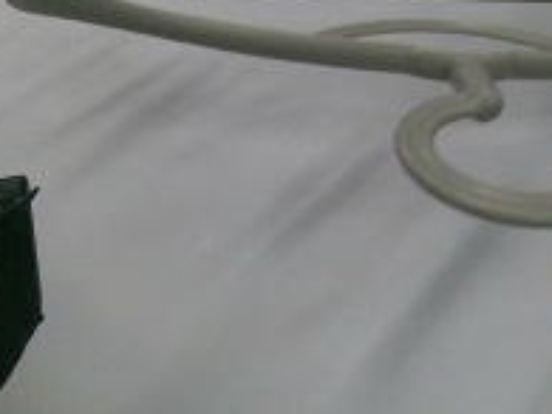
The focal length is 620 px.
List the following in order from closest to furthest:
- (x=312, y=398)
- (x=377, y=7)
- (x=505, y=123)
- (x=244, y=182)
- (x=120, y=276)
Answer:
(x=312, y=398) → (x=120, y=276) → (x=244, y=182) → (x=505, y=123) → (x=377, y=7)

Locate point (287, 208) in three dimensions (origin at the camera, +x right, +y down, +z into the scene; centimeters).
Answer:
(0.5, 0.0, 28.9)

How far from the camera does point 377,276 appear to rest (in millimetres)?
266

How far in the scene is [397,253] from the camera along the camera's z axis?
273 millimetres

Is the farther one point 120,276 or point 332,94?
point 332,94

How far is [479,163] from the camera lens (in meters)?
0.307

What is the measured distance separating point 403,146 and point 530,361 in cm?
11.7

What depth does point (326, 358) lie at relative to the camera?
242 millimetres

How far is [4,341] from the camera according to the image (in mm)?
82

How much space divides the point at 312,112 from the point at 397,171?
0.059 metres

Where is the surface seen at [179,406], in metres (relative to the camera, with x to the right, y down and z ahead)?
(-0.036, 0.073, 0.229)

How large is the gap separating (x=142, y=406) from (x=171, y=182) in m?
0.110

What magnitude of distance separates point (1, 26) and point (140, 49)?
0.100 meters

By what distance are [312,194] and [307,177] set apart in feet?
0.037

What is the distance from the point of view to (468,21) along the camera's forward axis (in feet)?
1.263

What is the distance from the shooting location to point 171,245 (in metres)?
0.275

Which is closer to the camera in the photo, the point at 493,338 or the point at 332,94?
the point at 493,338

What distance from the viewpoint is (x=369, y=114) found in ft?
1.085

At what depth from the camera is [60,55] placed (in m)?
0.365

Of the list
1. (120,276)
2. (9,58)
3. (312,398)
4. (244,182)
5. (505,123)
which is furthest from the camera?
(9,58)

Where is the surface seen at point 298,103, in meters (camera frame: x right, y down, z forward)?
(0.012, -0.057, 0.336)

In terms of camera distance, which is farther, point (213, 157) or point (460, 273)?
point (213, 157)

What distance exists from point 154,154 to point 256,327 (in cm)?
11.1
